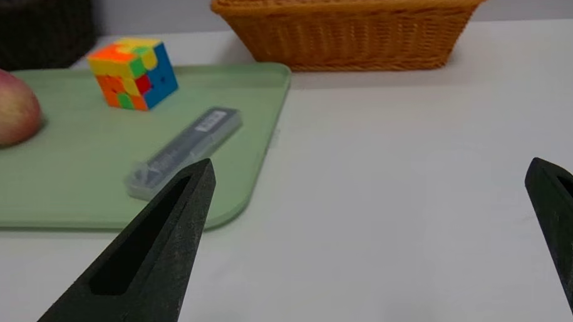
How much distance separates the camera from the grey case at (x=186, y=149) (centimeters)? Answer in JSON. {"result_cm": 33.8}
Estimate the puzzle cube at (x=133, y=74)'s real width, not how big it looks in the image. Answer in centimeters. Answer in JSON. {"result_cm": 7.6}
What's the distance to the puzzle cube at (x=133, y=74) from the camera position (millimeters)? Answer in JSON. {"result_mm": 400}
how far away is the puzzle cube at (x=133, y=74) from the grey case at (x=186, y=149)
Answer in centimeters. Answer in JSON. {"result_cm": 12.7}
